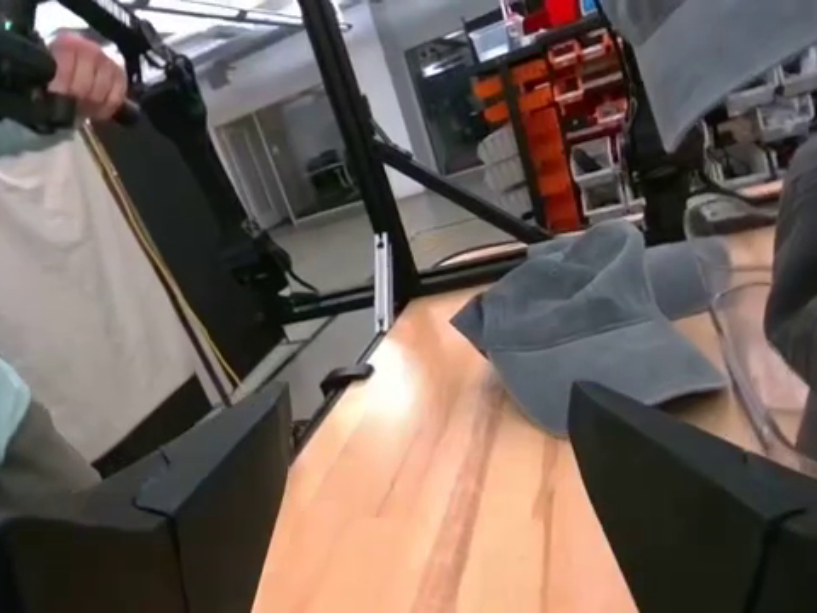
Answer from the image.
**how far forward along the gripper's pointing direction is the hat @ (x=565, y=324) relative to the finger tips
Use millimeters.**
306 millimetres

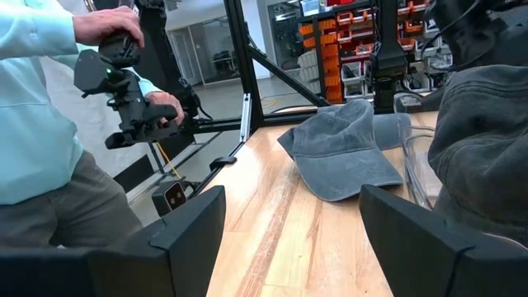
**how far forward along the gripper's pointing direction is the grey hat @ (x=341, y=162) relative to the finger tips
Use millimeters.**
286 millimetres

